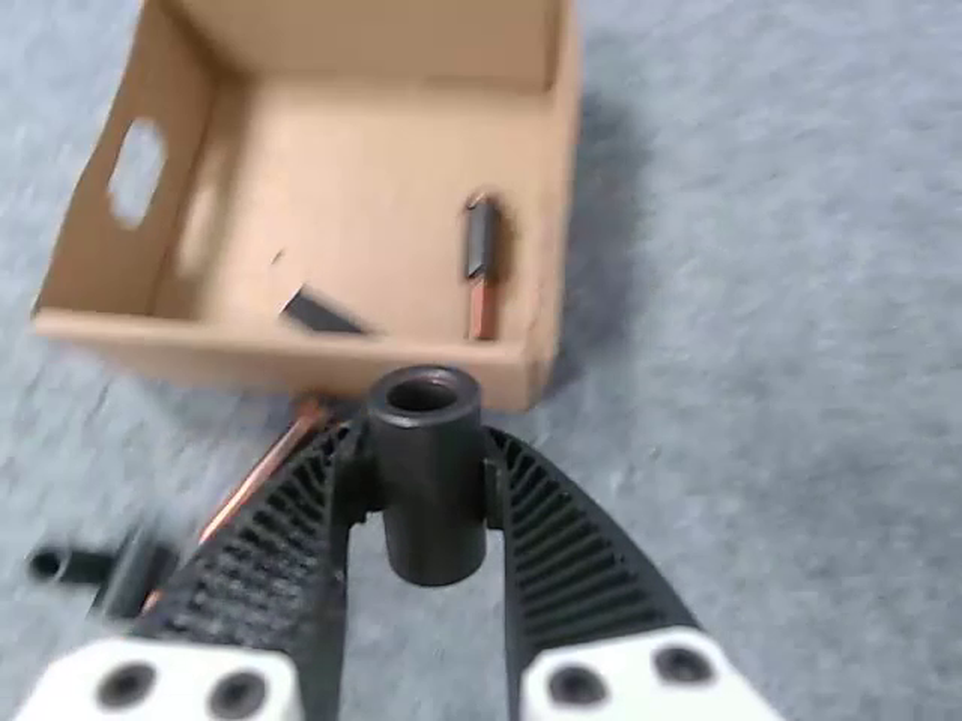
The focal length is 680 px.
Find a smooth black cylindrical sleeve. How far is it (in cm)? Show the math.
Location: (424, 496)
Edge pixels: (414, 366), (442, 584)
Size in the image = sqrt((442 - 414)^2 + (584 - 366)^2) = 220 px
Physical size: about 4.3 cm
Depth = focal length * physical size / size in the image = 680 * 4.3 / 220 = 13.3 cm
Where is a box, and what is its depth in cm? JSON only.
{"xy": [271, 352], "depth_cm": 24.1}
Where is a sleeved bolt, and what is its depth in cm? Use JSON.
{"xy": [481, 265], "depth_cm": 29.0}
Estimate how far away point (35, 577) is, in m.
0.252
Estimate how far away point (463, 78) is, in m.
0.334
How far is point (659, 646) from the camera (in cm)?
8.0
